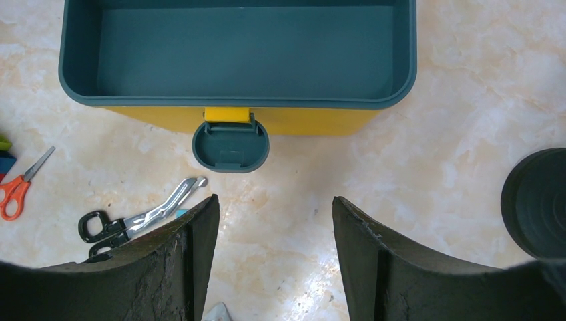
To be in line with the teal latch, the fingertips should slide 29 millimetres to the left.
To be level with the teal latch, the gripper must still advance 47 millimetres.
